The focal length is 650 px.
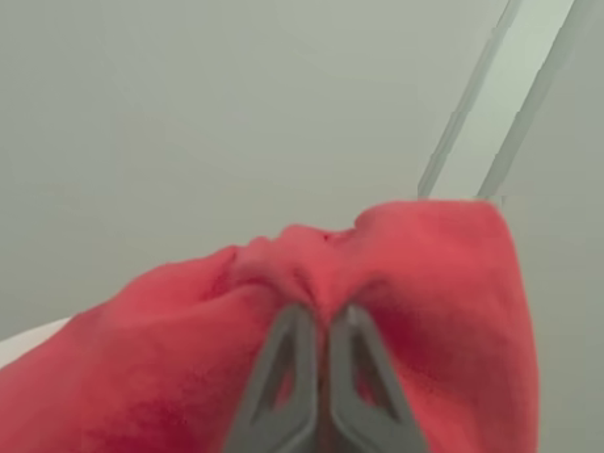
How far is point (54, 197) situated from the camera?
0.667 meters

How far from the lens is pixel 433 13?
1.009 meters

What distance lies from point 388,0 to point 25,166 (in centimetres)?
54.5

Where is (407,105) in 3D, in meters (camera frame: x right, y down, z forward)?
(0.173, -0.199, 1.067)

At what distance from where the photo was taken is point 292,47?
0.816 m

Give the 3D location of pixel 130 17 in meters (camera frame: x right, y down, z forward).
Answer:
(-0.167, -0.203, 0.638)

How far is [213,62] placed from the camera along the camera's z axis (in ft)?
2.420

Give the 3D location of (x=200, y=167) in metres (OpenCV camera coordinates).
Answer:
(-0.124, -0.071, 0.796)

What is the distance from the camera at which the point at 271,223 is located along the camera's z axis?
944mm

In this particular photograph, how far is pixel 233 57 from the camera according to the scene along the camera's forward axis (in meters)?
0.754

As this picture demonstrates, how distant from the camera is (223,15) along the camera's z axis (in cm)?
71.9

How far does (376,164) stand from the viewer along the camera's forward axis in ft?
3.552

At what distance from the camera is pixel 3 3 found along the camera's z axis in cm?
54.6
